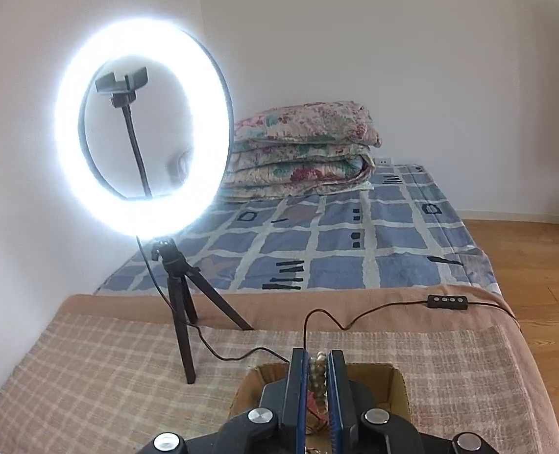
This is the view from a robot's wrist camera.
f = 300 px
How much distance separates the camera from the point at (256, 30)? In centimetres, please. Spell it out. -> One hundred thirty centimetres.
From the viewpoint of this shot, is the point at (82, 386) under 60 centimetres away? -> Yes.
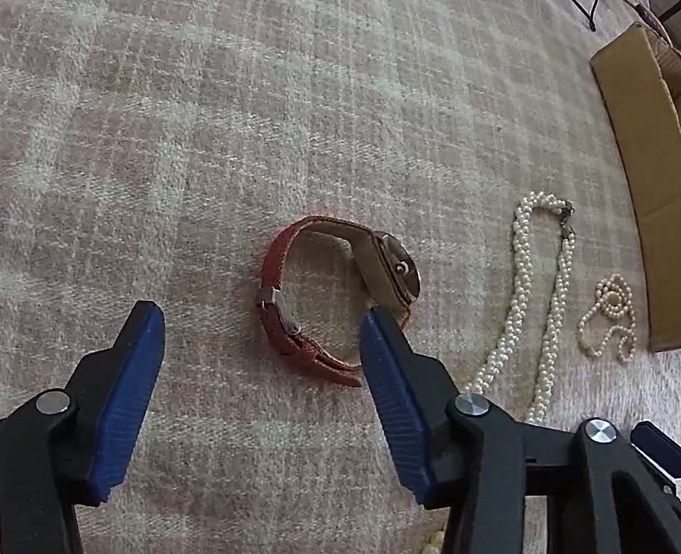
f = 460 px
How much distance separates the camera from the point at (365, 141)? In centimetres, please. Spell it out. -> Twenty centimetres.
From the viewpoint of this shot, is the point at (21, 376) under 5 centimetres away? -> No.
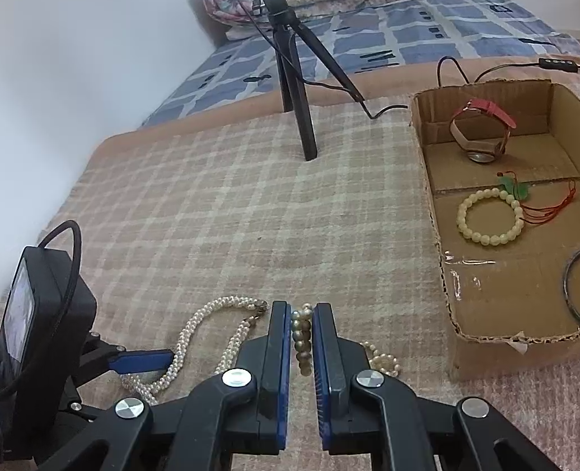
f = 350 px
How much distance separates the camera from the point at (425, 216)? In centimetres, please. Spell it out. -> Twenty-seven centimetres.
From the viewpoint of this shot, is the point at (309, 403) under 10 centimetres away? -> No.
